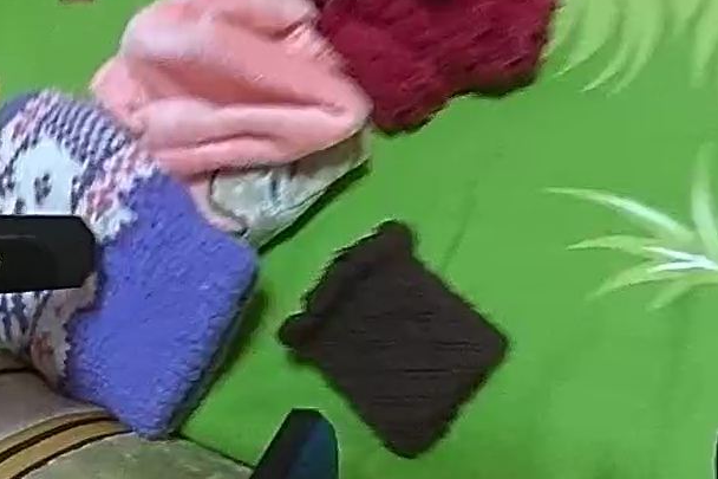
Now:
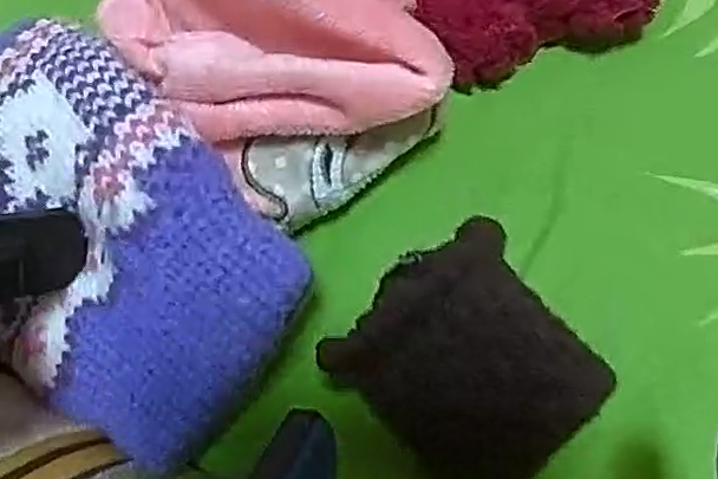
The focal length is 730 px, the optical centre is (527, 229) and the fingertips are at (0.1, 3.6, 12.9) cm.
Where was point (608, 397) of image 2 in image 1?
[506, 359]
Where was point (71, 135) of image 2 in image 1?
[69, 173]
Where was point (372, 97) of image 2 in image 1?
[303, 132]
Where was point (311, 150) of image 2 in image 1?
[261, 179]
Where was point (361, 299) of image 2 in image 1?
[303, 285]
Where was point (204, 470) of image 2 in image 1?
[191, 438]
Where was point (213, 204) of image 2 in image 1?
[179, 215]
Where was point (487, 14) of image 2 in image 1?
[403, 71]
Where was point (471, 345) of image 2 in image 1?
[390, 317]
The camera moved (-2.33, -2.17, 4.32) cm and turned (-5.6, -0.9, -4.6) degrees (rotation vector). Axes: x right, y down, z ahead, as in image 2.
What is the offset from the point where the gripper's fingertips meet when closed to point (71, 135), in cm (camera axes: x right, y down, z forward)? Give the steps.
In image 1: (69, 173)
Lens distortion: significant, but it mostly cancels in the depth
Without the rotation = (69, 173) rotated by (5.6, 0.9, 4.6) degrees = (87, 65)
Disparity in y = 65 - 135 = -70 px
Pixels from centre = 65 - 229 = -164 px
Depth = (focal length * move down - pixels from centre * move ahead) / disparity = (730 * (-2.17) - (-164) * 4.32) / (-70) = (-1584.1 - (-708.48)) / (-70) = -875.62 / (-70) = 12.5 cm
Right of the camera: about -9.2 cm
Down from the camera: about -1.9 cm
Offset = (right, down, depth) - fingertips = (-9.2, -1.9, 12.5) - (0.1, 3.6, 12.9) = (-9.3, -5.5, -0.4) cm
Between the fingers? no
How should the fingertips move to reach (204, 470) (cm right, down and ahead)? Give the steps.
In image 1: (191, 438)
Lens distortion: significant, but it mostly cancels in the depth
Without the rotation = (191, 438) rotated by (5.6, 0.9, 4.6) degrees = (199, 335)
Disparity in y = 335 - 470 = -135 px
Pixels from centre = 335 - 229 = 106 px
Depth = (focal length * move down - pixels from centre * move ahead) / disparity = (730 * (-2.17) - 106 * 4.32) / (-135) = (-1584.1 - 457.92) / (-135) = -2042.02 / (-135) = 15.1 cm
Right of the camera: about -7.5 cm
Down from the camera: about 5.6 cm
Offset = (right, down, depth) - fingertips = (-7.5, 5.6, 15.1) - (0.1, 3.6, 12.9) = (-7.6, 2.0, 2.2) cm
Between the fingers? no
